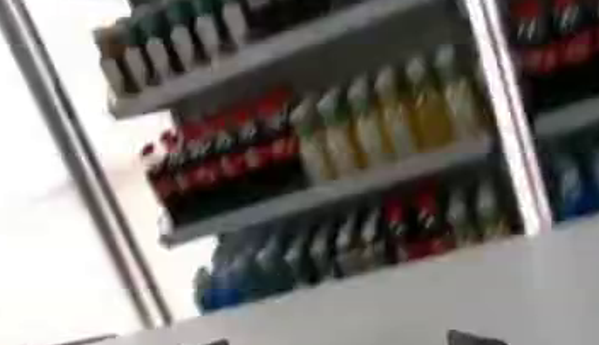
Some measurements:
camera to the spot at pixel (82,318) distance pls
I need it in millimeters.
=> Around 2583 mm
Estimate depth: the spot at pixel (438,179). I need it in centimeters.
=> Around 148.1 cm
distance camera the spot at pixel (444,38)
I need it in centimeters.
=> Around 156.5 cm
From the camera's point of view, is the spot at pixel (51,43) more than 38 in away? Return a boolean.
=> True
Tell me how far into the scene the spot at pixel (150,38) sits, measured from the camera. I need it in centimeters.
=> Around 146.3 cm
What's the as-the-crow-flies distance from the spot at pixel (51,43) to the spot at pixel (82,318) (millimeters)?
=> Around 1211 mm
